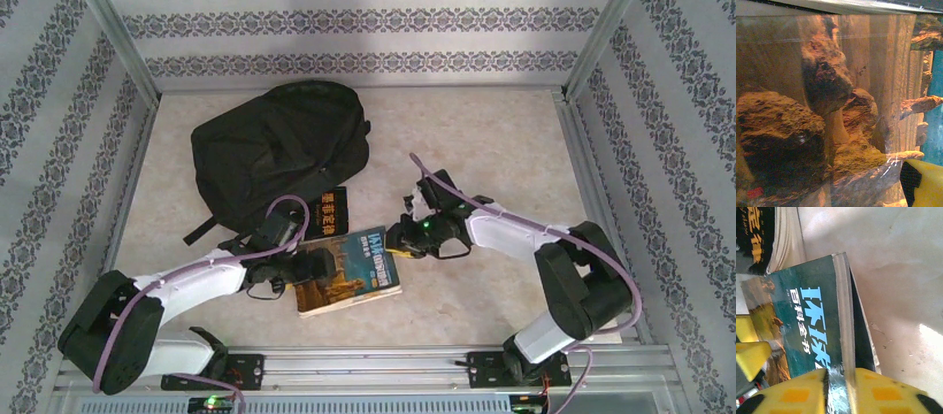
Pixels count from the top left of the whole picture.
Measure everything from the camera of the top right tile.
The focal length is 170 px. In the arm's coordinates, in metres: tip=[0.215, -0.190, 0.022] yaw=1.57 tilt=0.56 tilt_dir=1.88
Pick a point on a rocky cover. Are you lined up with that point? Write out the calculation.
Rocky cover: at (816, 108)
Going straight down, the gripper lands at: (819, 162)
Error right in the picture: about -0.001 m
Error up in the picture: about 0.032 m
Picture right, in the arm's axes = (cos(yaw), sin(yaw)) = (cos(1.57), sin(1.57)) = (0.001, 1.000)
Picture up, in the arm's axes = (-sin(yaw), cos(yaw)) = (-1.000, 0.001)
Move = error right * picture right + error up * picture up = -0.001 * (0.001, 1.000) + 0.032 * (-1.000, 0.001) = (-0.032, -0.001) m
New position = tip + move = (0.215, -0.190) + (-0.032, -0.001) = (0.183, -0.191) m
Distance to move = sqrt((-0.032)^2 + (-0.001)^2) = 0.032 m
Lined up (within 0.02 m)? 0.032 >= 0.02, so no
